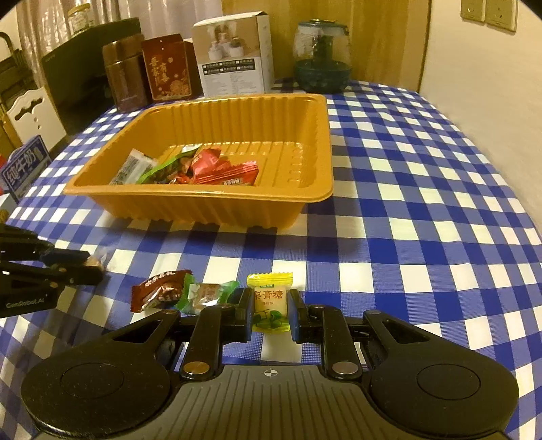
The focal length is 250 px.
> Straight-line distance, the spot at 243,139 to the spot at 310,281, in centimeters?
23.5 cm
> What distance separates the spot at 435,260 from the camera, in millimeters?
199 mm
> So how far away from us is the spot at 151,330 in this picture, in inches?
3.0 in
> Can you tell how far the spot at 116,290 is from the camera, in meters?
0.198 m
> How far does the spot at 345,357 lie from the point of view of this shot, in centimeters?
6.0 cm
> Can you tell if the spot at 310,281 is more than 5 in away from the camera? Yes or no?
Yes
